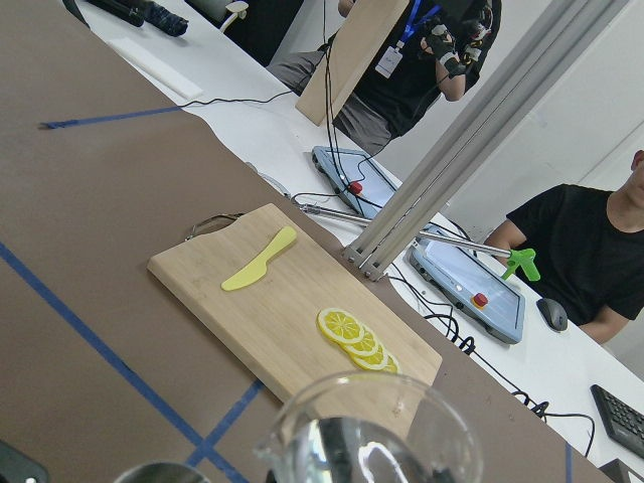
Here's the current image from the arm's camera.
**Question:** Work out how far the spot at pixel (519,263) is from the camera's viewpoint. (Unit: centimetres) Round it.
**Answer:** approx. 119 cm

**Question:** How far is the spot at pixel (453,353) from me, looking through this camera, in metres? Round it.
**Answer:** approx. 0.69 m

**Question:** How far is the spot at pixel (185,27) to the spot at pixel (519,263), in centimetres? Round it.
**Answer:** approx. 107 cm

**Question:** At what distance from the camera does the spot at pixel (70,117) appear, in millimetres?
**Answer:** approx. 606 mm

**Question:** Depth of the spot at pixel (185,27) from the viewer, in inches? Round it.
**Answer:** approx. 49 in

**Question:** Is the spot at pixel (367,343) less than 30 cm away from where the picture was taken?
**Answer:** no

